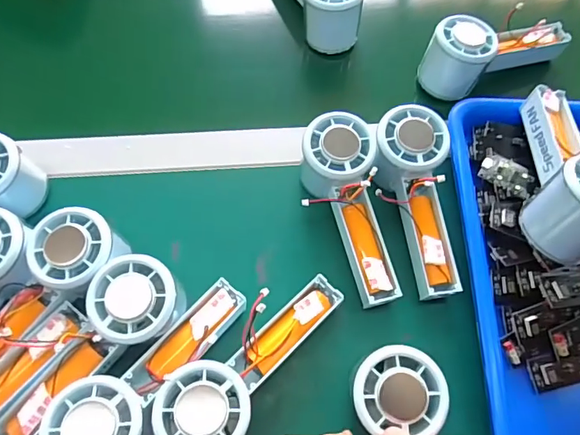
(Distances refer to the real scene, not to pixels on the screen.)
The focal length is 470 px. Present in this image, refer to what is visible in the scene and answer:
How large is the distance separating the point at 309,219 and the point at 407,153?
0.10 metres

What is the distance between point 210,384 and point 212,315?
5.7 cm

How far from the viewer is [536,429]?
1.083 feet

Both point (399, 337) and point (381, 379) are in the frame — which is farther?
point (399, 337)

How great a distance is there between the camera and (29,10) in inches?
39.06

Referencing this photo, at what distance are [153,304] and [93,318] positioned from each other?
0.04 meters

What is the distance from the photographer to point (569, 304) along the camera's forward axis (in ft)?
1.12

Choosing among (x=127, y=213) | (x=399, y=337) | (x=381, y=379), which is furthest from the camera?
(x=127, y=213)

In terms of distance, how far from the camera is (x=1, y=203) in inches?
14.65

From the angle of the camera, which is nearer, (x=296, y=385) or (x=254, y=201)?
(x=296, y=385)

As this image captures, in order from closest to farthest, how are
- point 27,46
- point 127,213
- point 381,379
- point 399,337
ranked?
point 381,379 < point 399,337 < point 127,213 < point 27,46

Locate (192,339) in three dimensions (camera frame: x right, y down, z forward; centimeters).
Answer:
(-6.8, 8.4, 32.8)

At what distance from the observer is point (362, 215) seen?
0.37 metres

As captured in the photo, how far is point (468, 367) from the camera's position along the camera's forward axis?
1.186 ft

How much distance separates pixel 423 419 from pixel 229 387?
121mm

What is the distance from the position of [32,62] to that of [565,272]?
1.17 m

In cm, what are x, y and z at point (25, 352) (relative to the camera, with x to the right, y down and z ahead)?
(-18.2, 9.3, 32.7)

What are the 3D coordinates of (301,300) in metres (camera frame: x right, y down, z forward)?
(0.008, 0.060, 0.343)

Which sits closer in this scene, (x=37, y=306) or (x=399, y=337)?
(x=37, y=306)

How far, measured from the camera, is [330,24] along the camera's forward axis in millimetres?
461

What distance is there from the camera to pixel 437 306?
14.85 inches

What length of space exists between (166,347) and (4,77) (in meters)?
1.06

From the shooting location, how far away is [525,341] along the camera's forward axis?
0.35 m
